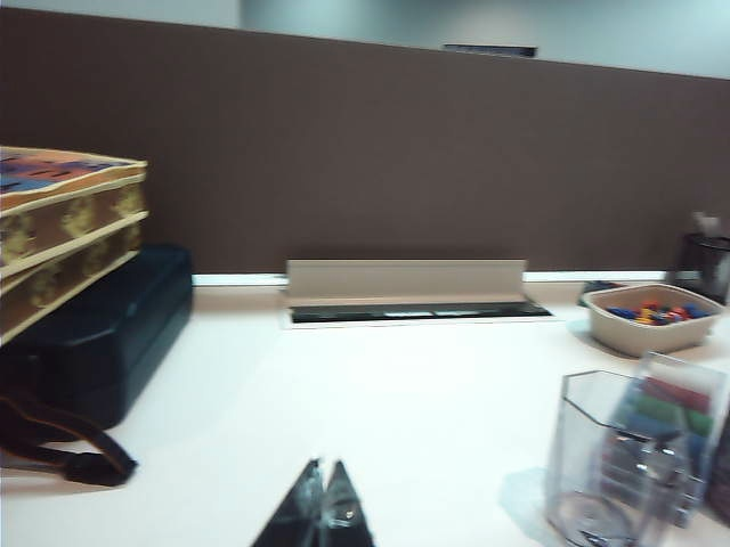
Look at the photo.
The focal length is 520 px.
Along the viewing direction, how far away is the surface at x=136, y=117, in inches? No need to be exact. 26 in or so.
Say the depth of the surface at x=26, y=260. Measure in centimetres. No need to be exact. 39 cm or so.
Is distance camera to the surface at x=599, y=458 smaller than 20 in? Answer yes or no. yes
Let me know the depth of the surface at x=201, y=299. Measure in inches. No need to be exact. Somewhere near 28 in.
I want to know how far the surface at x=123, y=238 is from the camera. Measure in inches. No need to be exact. I'd say 22 in.
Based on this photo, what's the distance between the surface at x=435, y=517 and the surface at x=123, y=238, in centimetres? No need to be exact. My estimate is 42 cm.
